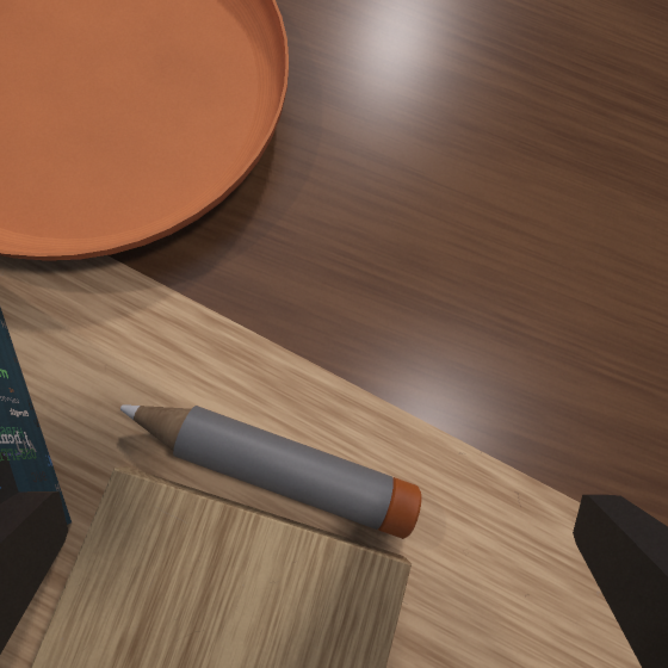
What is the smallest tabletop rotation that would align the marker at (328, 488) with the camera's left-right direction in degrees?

19 degrees

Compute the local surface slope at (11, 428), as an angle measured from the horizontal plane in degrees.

90 degrees

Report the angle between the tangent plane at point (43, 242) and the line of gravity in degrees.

63 degrees

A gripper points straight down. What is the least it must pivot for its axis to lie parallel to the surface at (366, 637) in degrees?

90 degrees

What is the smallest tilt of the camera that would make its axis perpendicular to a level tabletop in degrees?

14 degrees

